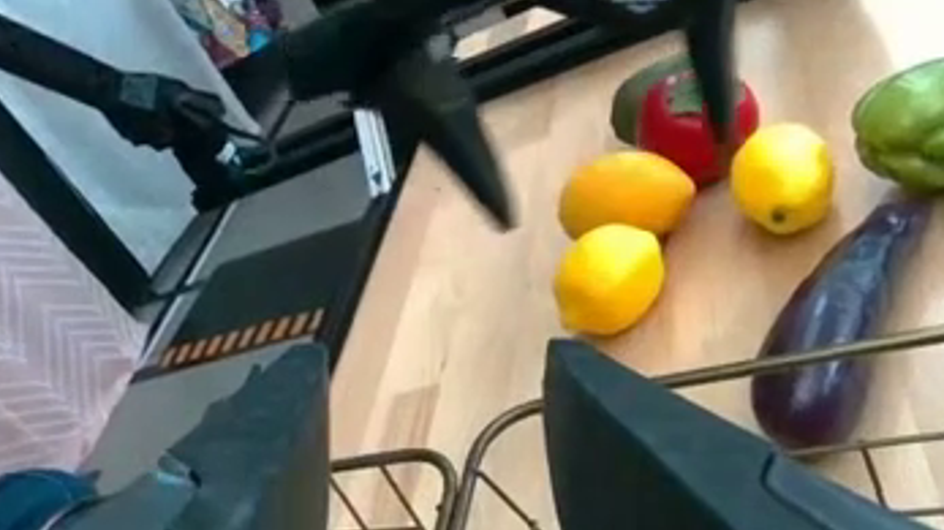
Query: In a straight line, how far is the eggplant at (847, 313) from the fingertips? Use cm. Tell me briefly.
Result: Distance from the fingertips to the eggplant at (847, 313): 30.6 cm.
